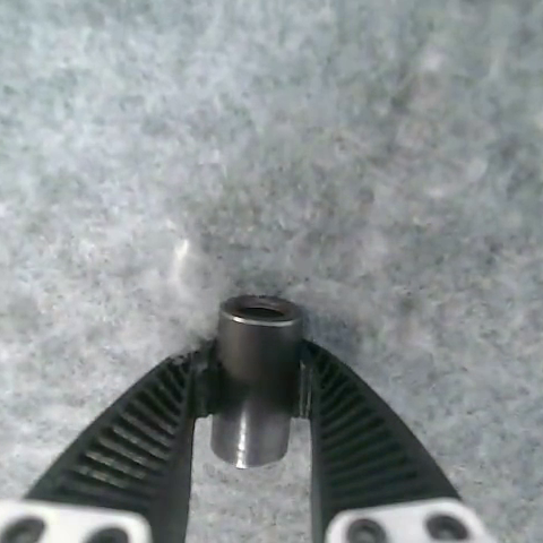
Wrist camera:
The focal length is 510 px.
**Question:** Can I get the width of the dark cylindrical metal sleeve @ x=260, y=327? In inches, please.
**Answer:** Just about 0.7 in.

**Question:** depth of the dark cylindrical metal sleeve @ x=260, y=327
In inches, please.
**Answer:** Approximately 4.1 in.

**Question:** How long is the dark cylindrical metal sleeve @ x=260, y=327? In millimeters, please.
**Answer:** Somewhere around 37 mm.

